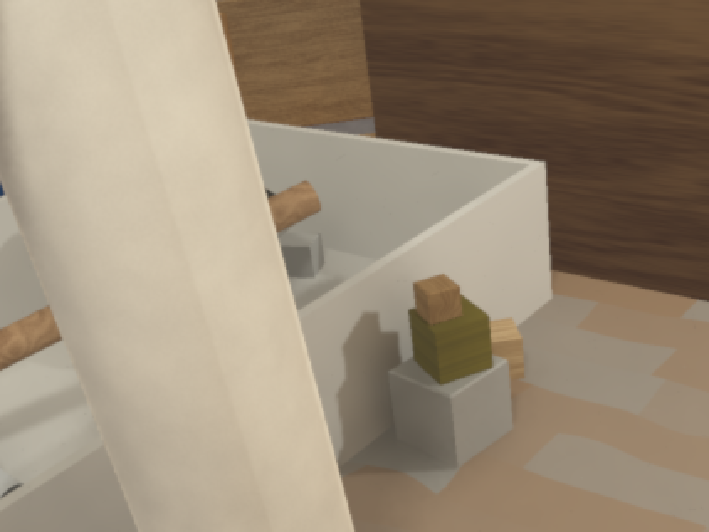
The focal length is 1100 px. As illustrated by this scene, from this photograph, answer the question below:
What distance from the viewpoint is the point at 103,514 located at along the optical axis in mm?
581

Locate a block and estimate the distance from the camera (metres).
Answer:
(451, 410), 0.696 metres

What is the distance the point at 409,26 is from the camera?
135.9cm

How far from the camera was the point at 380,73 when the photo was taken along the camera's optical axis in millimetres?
1418

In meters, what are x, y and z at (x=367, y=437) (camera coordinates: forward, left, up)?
(0.751, -0.009, -0.118)

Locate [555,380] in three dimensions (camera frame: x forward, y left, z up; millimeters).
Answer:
(799, -146, -83)

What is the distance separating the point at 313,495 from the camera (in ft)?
1.270

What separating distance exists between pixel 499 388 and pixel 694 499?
14.1 cm

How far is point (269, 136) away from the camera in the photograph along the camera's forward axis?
1.047m

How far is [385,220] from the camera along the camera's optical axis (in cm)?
99.1

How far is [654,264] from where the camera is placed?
127.4 cm

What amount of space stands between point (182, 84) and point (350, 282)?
40.8 centimetres

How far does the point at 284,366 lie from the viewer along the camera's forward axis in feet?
1.200
